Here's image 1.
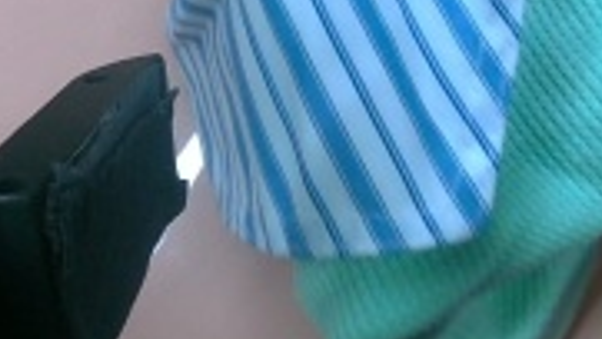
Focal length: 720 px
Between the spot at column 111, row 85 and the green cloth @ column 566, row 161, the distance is 9.4 cm.
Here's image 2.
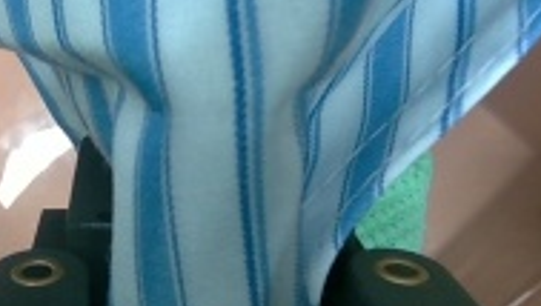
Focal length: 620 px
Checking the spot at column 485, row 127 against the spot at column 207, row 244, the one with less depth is the spot at column 207, row 244.
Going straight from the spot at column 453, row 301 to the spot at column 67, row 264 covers 4.6 cm.
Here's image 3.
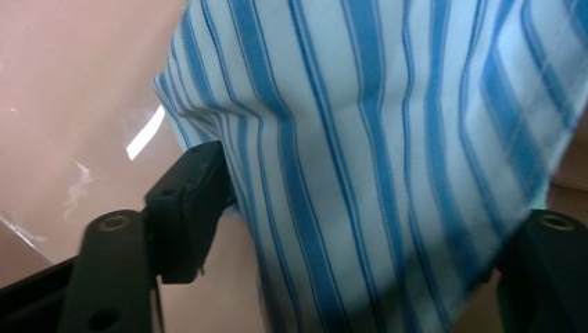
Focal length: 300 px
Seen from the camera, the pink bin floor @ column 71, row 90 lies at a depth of 11.7 cm.
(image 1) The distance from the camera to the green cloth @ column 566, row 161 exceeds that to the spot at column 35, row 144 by 6.3 cm.
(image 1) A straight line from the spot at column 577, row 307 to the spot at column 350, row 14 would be 10.6 cm long.
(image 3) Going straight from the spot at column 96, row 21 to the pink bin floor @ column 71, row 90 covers 2.9 cm.
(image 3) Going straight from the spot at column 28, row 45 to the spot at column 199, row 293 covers 12.0 cm.
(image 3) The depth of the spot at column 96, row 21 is 11.3 cm.
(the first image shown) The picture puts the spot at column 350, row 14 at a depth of 12.9 cm.
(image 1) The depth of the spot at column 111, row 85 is 9.5 cm.
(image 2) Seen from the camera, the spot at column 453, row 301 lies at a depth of 7.7 cm.
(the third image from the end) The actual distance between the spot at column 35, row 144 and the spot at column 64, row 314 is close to 1.9 cm.
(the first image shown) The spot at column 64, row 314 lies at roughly 7.7 cm from the camera.
